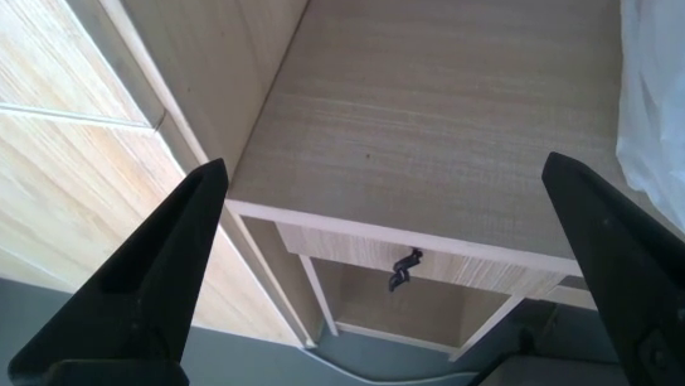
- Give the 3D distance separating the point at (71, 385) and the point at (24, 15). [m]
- 0.226 m.
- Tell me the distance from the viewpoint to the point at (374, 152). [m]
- 0.399 m.
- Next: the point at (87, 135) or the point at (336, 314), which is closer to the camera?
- The point at (87, 135).
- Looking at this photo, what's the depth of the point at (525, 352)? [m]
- 0.967 m.
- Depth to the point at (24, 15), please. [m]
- 0.210 m.
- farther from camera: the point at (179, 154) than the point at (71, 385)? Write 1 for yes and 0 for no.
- 1
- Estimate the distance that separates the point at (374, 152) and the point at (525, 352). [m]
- 0.813 m.
